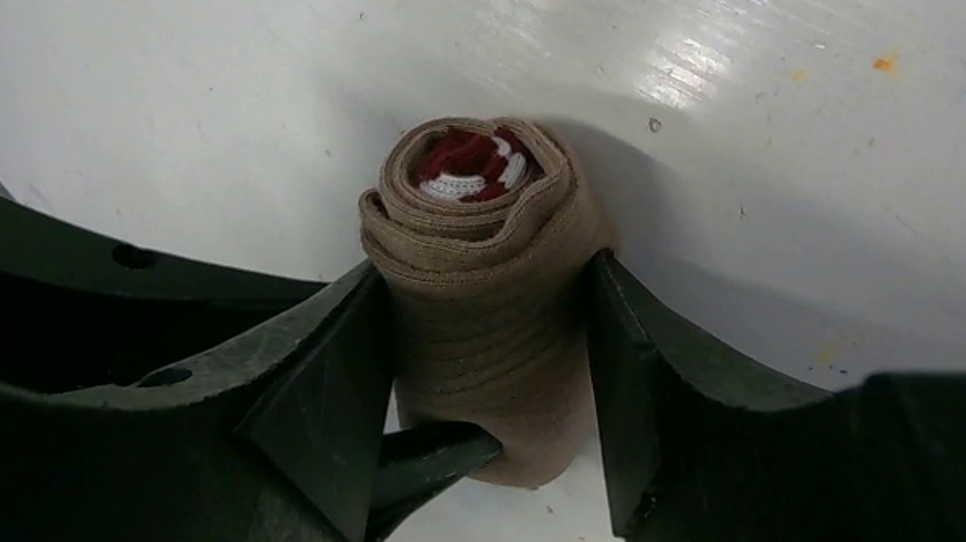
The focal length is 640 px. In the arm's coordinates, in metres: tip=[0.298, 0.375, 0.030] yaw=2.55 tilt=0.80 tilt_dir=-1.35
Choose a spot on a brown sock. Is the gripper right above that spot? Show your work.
Brown sock: pixel (479, 272)
Going straight down, the gripper lands at: (535, 238)
Offset right in the image ≈ 0.016 m (measured parallel to the ground, though from here the point appears left of the landing spot)
Offset up in the image ≈ 0.013 m (measured parallel to the ground, though from here the point appears below the landing spot)
Image right, in the arm's axes = (cos(yaw), sin(yaw)) = (cos(2.55), sin(2.55)) = (-0.830, 0.558)
Image up, in the arm's axes = (-sin(yaw), cos(yaw)) = (-0.558, -0.830)
Move = offset right · image right + offset up · image up = 0.016 · (-0.830, 0.558) + 0.013 · (-0.558, -0.830) = (-0.021, -0.002) m
Goal = tip + move = (0.298, 0.375) + (-0.021, -0.002) = (0.277, 0.373) m
Length of the move = √((-0.021)² + (-0.002)²) = 0.021 m
Lined up (within 0.02 m)? 0.021 ≥ 0.02, so no
